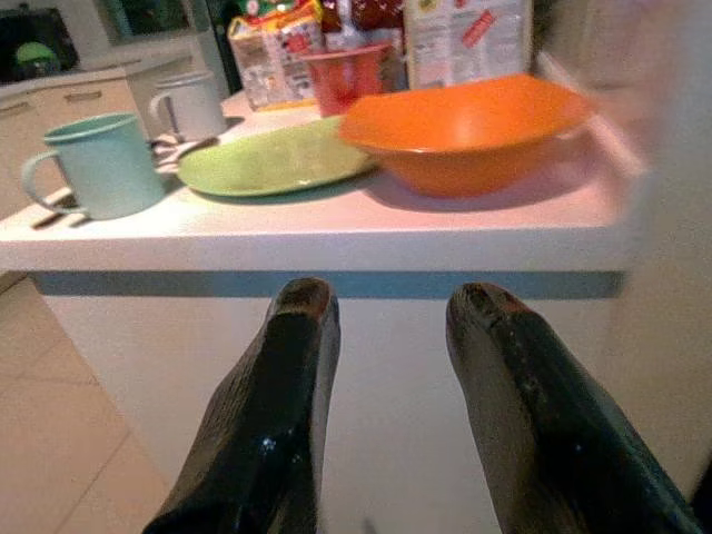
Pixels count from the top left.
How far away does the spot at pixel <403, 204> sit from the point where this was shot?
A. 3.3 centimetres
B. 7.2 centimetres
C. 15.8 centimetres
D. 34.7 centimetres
D
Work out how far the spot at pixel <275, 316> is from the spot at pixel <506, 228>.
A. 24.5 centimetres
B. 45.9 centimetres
A
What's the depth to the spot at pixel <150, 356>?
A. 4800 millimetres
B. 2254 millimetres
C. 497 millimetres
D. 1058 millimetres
C
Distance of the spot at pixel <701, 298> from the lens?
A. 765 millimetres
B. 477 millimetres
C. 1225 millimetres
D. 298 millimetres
D
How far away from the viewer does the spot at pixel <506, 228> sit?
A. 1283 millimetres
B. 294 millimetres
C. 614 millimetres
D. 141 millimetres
B
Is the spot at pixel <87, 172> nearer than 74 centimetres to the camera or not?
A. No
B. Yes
B
